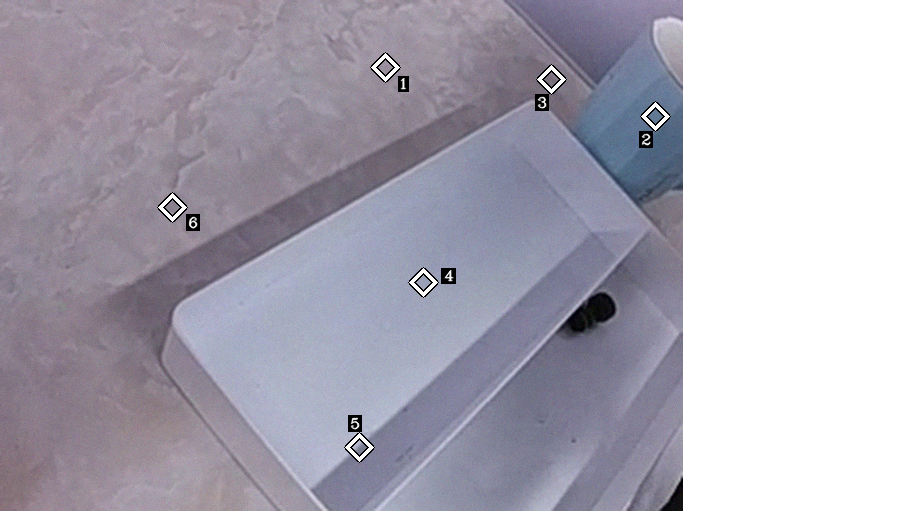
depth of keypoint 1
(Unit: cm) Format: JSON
{"answer_cm": 43.3}
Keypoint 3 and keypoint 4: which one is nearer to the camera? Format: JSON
{"answer": "keypoint 4"}
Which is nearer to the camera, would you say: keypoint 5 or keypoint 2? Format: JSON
{"answer": "keypoint 5"}
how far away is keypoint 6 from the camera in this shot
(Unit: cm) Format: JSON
{"answer_cm": 32.7}
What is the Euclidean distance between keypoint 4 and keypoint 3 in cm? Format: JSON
{"answer_cm": 22.7}
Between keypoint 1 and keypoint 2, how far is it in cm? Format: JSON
{"answer_cm": 16.3}
